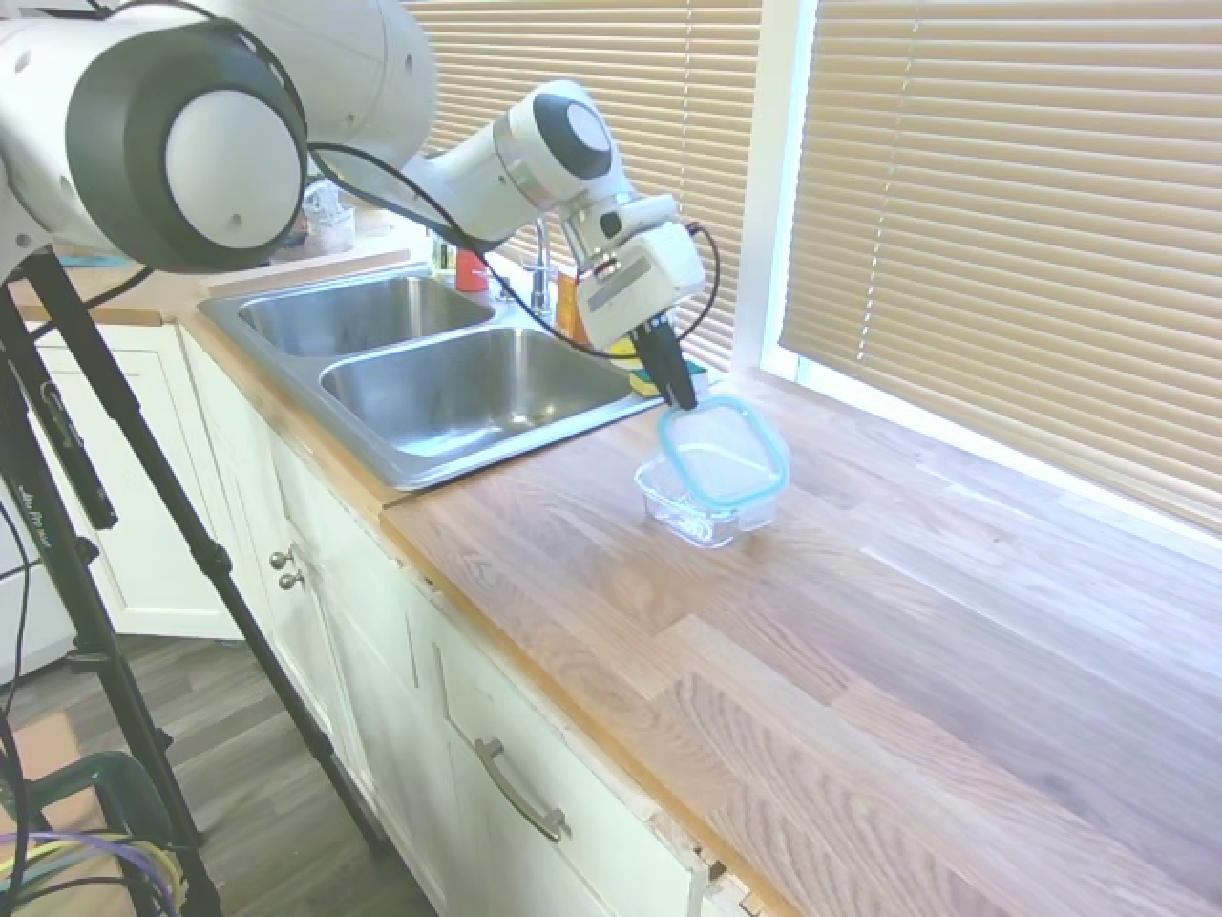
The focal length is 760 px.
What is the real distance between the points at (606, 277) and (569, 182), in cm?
13.3
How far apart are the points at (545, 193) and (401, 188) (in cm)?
13.1
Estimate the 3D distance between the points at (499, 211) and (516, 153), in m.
0.06
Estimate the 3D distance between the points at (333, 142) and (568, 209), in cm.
30.5
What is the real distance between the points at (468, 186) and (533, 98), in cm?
9.6
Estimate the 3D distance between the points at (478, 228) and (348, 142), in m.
0.23
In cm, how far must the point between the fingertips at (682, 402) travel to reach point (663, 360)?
5.1
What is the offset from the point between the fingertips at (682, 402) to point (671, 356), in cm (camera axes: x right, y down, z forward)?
-1.4, -4.6, -1.9
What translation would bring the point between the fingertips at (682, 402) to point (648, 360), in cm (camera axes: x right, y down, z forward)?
-3.6, -4.5, 0.3
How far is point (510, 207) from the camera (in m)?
0.70
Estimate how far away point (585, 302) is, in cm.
85.2
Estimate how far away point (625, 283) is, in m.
0.78
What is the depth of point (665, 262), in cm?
70.1
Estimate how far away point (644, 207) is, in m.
0.71
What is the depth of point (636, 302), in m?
0.77
